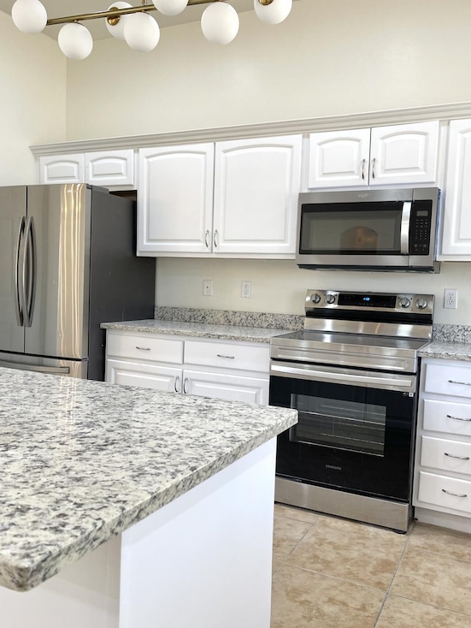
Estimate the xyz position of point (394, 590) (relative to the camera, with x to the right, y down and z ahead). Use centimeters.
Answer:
(62, 108, 215)

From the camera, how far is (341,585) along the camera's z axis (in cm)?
217

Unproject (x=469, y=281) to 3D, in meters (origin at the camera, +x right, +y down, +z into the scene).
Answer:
(1.28, -0.18, 3.00)

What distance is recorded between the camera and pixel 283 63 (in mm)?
3420

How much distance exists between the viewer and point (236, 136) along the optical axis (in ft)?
10.4

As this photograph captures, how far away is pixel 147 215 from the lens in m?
3.46

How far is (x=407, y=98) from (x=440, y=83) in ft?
0.61

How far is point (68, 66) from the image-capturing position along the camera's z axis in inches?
162

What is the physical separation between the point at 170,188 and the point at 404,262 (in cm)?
149

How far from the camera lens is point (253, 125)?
3.10 metres

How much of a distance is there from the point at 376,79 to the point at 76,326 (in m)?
2.29

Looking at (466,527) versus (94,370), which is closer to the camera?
(466,527)

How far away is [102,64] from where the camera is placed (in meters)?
3.98

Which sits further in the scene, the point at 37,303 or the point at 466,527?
the point at 37,303

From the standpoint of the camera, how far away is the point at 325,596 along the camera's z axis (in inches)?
82.2

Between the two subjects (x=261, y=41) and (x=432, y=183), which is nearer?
(x=432, y=183)

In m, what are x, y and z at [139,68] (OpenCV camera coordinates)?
(-0.69, -1.75, 3.85)

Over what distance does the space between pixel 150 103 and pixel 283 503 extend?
2.79m

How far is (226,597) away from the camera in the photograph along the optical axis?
1089 mm

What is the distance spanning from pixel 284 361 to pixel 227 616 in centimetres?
181

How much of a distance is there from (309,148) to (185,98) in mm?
1160
